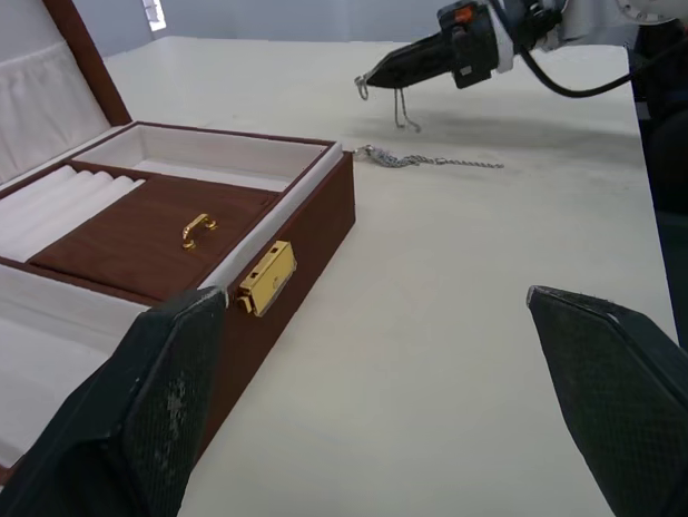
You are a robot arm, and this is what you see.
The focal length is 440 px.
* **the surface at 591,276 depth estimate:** 23.0 centimeters
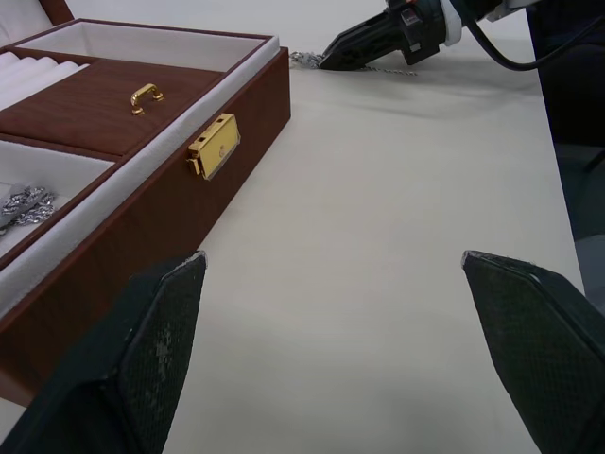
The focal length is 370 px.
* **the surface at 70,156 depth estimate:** 13.5 centimeters
